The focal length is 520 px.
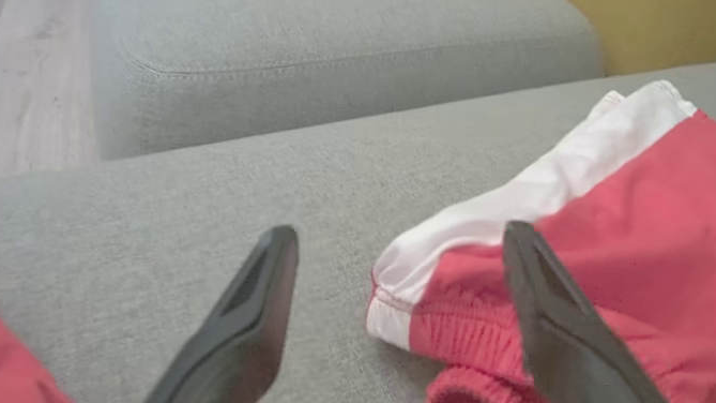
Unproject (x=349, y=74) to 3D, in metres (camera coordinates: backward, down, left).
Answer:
(-0.485, -0.117, 0.007)

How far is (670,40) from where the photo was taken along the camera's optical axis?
0.587 m

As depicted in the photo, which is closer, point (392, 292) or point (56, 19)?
point (392, 292)

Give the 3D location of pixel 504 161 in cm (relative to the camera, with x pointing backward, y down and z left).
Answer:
(-28.2, -2.2, -8.0)

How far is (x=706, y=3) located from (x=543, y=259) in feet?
2.059

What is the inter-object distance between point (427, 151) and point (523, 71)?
321 millimetres

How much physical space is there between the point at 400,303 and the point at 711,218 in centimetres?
13.3

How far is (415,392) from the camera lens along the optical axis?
168 mm

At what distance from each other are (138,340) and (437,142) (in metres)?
0.188

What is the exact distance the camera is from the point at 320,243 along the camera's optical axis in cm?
22.3

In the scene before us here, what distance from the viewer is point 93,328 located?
18.6 cm

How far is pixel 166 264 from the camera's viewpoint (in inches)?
8.42

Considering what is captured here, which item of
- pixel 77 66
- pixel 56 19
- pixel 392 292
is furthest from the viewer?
pixel 56 19

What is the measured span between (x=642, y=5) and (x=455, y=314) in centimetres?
60.9

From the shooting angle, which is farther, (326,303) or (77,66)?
(77,66)

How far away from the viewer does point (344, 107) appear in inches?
19.24

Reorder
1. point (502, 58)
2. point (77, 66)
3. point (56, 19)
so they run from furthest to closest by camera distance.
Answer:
point (56, 19)
point (77, 66)
point (502, 58)

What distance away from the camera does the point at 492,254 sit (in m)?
0.156

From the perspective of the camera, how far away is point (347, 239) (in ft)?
0.741

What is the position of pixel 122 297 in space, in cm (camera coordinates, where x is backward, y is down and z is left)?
(-19.8, 3.5, 8.6)

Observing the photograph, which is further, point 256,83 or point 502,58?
point 502,58

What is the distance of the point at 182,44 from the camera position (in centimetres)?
46.0

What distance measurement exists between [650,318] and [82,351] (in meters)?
0.186
